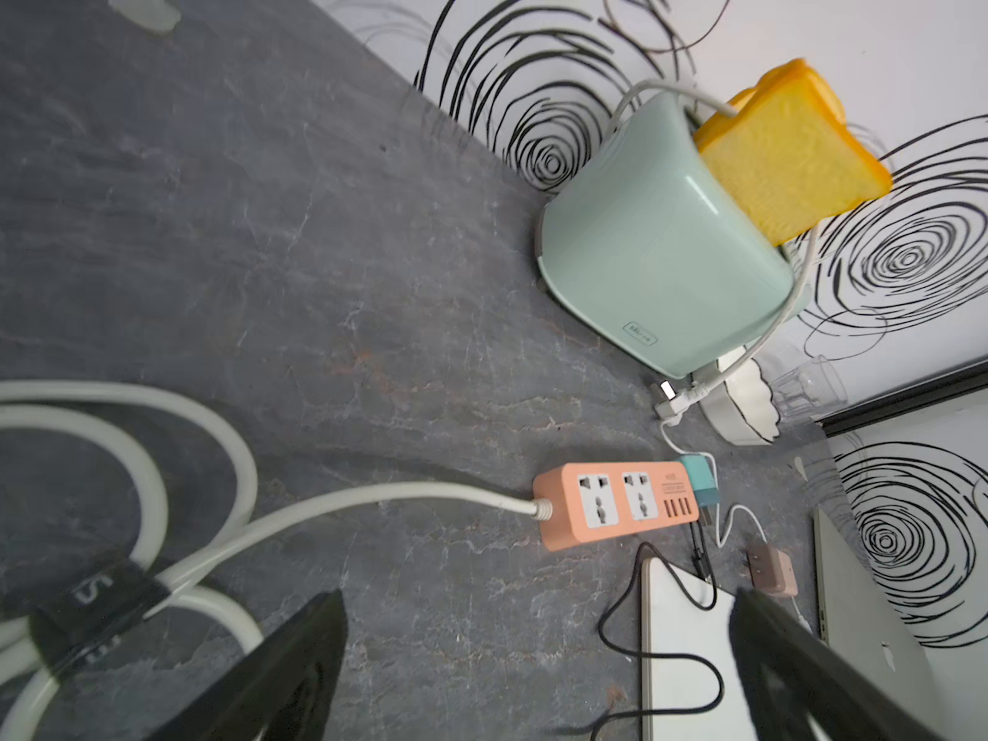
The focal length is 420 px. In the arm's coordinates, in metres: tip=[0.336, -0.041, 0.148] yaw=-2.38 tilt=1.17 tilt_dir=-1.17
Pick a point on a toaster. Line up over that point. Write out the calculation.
Toaster: at (652, 257)
Going straight down, the gripper lands at: (334, 636)
Error right in the picture ≈ 0.153 m
Error up in the picture ≈ 0.247 m
Picture right, in the arm's axes = (cos(yaw), sin(yaw)) = (cos(-2.38), sin(-2.38)) = (-0.724, -0.690)
Picture up, in the arm's axes = (-sin(yaw), cos(yaw)) = (0.690, -0.724)
Move = error right * picture right + error up * picture up = 0.153 * (-0.724, -0.690) + 0.247 * (0.690, -0.724) = (0.060, -0.284) m
Target = tip + move = (0.336, -0.041) + (0.060, -0.284) = (0.396, -0.325) m
Distance to move = sqrt(0.060^2 + (-0.284)^2) = 0.290 m
Lined up already (within 0.02 m)? 0.290 >= 0.02, so no
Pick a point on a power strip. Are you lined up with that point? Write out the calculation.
Power strip: at (614, 506)
Going straight down, the gripper lands at: (334, 636)
Error right in the picture ≈ 0.164 m
Error up in the picture ≈ 0.077 m
Picture right, in the arm's axes = (cos(yaw), sin(yaw)) = (cos(-2.38), sin(-2.38)) = (-0.724, -0.690)
Picture up, in the arm's axes = (-sin(yaw), cos(yaw)) = (0.690, -0.724)
Move = error right * picture right + error up * picture up = 0.164 * (-0.724, -0.690) + 0.077 * (0.690, -0.724) = (-0.066, -0.169) m
Target = tip + move = (0.336, -0.041) + (-0.066, -0.169) = (0.270, -0.210) m
Distance to move = sqrt((-0.066)^2 + (-0.169)^2) = 0.181 m
Lined up (within 0.02 m)? 0.181 >= 0.02, so no
